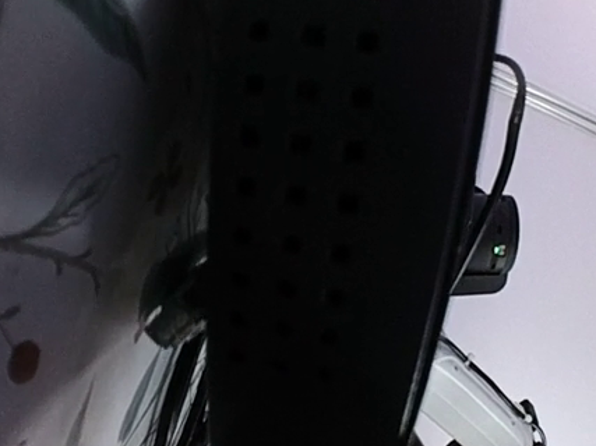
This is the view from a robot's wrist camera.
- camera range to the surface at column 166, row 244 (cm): 10.4
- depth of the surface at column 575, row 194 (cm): 79.9
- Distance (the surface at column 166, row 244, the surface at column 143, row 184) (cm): 2.8
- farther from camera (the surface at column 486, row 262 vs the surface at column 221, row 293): surface at column 486, row 262
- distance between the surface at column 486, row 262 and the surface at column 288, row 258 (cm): 27.8
